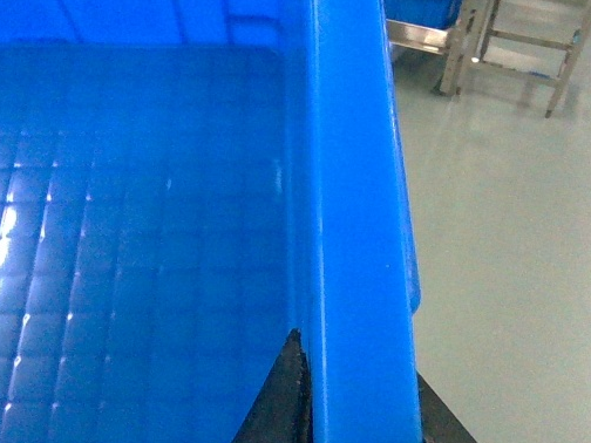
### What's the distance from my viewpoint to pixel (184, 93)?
10.9in

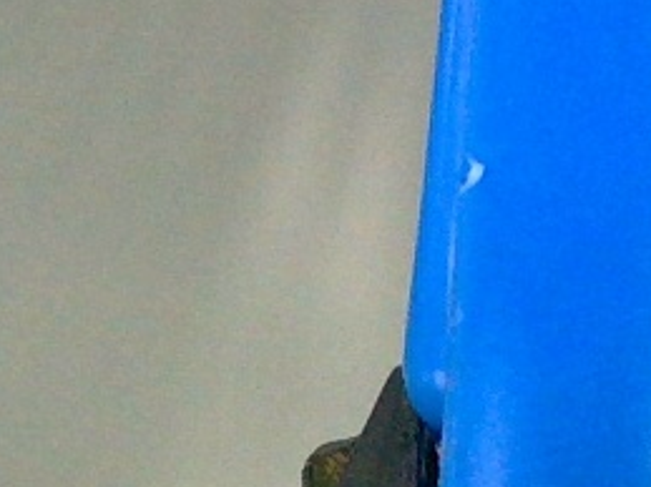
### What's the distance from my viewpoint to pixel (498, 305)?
2.7in

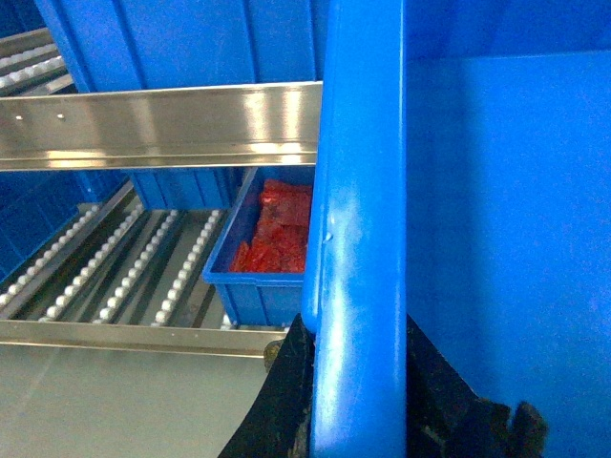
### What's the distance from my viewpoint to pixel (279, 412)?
2.4in

